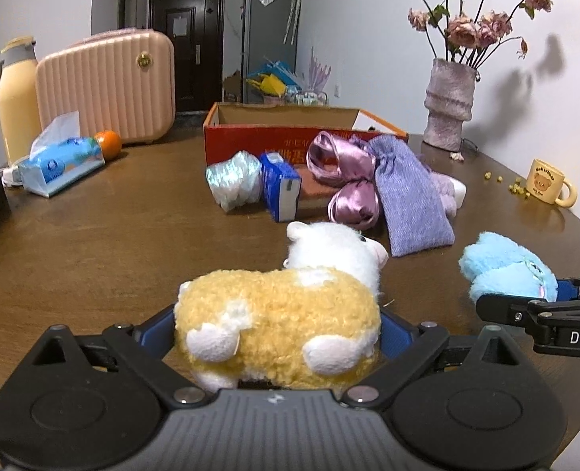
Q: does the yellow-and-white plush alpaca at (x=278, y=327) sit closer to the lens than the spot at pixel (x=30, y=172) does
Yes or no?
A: yes
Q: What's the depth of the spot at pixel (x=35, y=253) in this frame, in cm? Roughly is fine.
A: 24 cm
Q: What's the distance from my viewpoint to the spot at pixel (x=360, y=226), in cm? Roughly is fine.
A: 29 cm
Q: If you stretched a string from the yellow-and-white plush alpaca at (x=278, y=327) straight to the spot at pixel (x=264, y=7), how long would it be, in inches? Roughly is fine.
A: 125 in
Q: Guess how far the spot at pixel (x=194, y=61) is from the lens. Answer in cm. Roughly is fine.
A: 384 cm
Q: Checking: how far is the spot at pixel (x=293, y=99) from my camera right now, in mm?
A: 2022 mm
